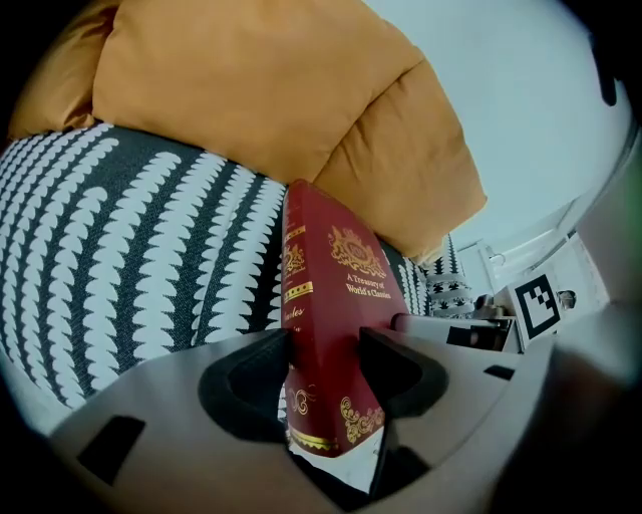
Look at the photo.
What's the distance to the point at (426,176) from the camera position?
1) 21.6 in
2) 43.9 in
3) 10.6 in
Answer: 3
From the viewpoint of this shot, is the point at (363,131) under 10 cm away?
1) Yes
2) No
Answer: 2
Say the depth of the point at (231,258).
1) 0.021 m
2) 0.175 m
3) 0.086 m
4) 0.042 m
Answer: 2
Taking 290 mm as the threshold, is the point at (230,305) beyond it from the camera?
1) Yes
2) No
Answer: 2
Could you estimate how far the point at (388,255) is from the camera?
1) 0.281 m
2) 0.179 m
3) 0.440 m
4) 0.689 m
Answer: 3
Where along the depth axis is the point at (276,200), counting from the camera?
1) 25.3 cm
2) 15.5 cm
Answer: 1
